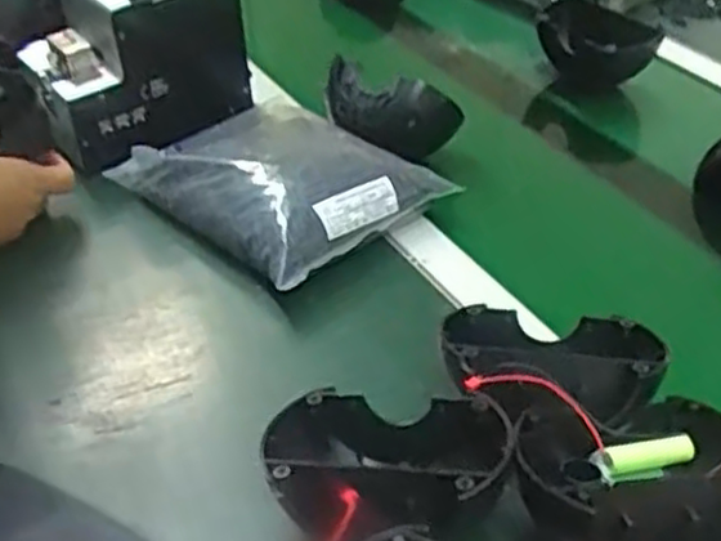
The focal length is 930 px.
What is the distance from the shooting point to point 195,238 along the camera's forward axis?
2.532ft

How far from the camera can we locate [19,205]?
0.734 meters

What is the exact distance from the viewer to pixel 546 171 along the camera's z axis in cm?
79.9

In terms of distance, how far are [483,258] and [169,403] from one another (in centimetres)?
30.8

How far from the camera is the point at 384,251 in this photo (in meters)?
0.739

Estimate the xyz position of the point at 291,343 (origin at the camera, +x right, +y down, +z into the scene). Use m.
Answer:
(-0.049, 0.052, 0.661)

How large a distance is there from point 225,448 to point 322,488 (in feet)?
0.369

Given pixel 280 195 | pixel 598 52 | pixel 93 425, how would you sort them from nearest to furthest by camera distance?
pixel 93 425 → pixel 280 195 → pixel 598 52

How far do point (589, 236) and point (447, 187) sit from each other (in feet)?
0.412

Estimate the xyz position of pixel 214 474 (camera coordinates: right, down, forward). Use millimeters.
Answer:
(-91, 127, 572)

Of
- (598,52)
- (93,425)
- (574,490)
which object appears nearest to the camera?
(574,490)

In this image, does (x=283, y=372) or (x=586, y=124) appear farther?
(x=586, y=124)

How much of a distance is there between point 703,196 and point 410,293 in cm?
30.5

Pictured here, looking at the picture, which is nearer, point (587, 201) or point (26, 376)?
point (26, 376)

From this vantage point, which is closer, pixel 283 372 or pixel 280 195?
pixel 283 372

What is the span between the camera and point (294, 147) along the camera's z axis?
78.3 centimetres

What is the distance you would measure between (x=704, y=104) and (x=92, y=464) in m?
0.726

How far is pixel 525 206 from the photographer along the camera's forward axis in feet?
2.604

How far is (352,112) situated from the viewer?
0.834 metres

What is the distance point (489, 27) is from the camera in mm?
1274

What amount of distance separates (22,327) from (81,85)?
0.823 ft

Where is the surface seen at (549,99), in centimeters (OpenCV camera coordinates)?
(20.6, -18.6, 102.5)

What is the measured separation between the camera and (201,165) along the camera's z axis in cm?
77.4
